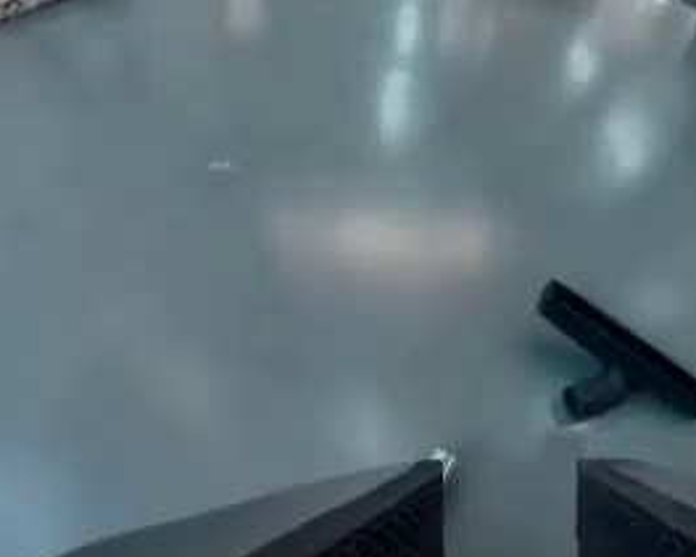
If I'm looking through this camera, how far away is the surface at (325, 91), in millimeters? 693 millimeters.
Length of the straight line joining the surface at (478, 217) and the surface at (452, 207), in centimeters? 3.9 centimeters.
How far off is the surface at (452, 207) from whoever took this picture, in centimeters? 53.2 centimeters.
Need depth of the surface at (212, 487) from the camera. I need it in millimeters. 358 millimeters.
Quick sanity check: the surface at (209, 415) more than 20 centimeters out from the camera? Yes.
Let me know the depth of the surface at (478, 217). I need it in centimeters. 52.2 centimeters.
